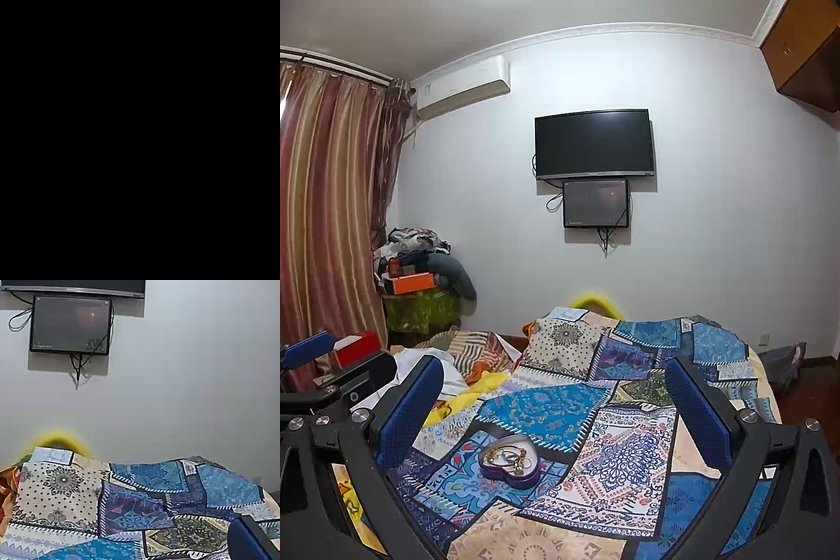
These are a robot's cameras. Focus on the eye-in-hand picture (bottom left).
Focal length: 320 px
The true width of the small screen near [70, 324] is 0.38 m.
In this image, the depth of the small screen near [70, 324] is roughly 1.50 m.
